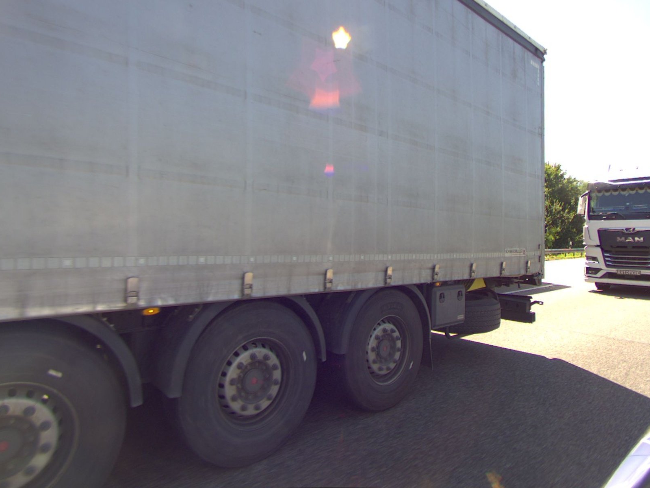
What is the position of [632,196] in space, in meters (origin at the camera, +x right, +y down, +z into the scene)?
(9.98, -1.48, 12.89)

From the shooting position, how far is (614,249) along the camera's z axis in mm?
11560

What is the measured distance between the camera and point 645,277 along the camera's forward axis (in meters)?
10.9

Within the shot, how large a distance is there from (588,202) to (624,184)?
114 cm

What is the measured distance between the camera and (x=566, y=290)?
37.3 feet

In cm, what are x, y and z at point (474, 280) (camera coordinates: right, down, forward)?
(199, 47, 532)

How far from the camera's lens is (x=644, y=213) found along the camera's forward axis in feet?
36.0

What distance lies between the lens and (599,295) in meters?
10.7

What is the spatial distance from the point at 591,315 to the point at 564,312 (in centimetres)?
46

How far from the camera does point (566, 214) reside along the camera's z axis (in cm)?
4769

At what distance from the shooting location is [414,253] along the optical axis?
3.42m

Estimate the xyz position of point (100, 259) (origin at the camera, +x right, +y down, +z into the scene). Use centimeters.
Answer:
(-104, 7, 189)

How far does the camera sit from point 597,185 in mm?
11970

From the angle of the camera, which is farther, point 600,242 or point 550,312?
point 600,242

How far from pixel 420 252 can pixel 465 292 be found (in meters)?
2.57

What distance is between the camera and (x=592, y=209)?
12.0 meters

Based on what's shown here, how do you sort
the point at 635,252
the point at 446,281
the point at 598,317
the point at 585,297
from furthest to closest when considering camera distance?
1. the point at 635,252
2. the point at 585,297
3. the point at 598,317
4. the point at 446,281

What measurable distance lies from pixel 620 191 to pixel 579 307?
499 cm

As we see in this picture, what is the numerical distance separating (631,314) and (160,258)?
30.0 ft

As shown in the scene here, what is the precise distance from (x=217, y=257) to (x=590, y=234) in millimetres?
12939

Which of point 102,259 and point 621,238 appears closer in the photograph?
point 102,259

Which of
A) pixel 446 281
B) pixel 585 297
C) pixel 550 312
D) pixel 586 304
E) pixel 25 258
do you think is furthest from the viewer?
pixel 585 297
